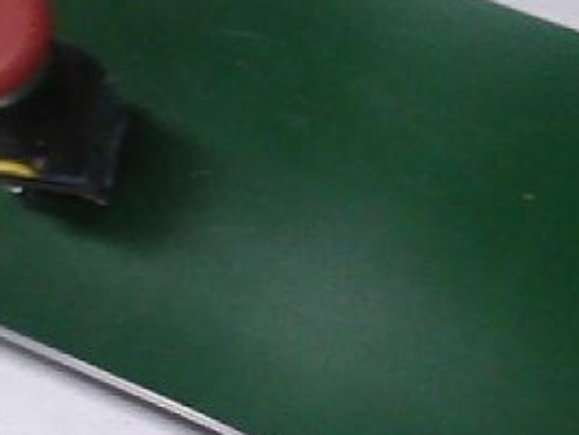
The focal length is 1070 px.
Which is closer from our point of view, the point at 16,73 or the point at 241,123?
the point at 16,73

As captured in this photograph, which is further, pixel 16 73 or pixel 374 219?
pixel 374 219

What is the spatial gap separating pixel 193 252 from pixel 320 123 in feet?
0.173

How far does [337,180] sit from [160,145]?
53mm

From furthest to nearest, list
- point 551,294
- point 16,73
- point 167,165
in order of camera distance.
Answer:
1. point 167,165
2. point 551,294
3. point 16,73

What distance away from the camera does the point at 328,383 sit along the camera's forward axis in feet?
0.951

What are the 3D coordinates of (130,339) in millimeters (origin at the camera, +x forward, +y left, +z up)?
(301, 44, -34)

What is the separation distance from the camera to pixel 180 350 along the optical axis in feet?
0.977

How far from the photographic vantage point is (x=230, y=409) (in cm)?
29.1

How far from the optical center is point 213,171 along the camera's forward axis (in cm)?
31.5

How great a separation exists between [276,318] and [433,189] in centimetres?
5.8

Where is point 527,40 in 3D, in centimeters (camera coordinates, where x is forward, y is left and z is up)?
(31.7, -7.0, 5.2)

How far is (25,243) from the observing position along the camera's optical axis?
31.4cm

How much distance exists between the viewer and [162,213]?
31.2 centimetres

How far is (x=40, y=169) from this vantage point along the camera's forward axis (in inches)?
11.34

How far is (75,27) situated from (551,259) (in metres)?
0.158

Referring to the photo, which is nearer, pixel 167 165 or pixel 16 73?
pixel 16 73

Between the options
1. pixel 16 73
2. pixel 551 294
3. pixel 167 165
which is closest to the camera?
pixel 16 73

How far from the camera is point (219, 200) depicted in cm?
31.1

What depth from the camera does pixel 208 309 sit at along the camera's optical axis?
0.301 m

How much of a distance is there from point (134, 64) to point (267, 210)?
6.2 centimetres

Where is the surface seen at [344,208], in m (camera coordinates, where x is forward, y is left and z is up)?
(0.306, -0.016, 0.002)

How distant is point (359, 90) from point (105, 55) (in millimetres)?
77
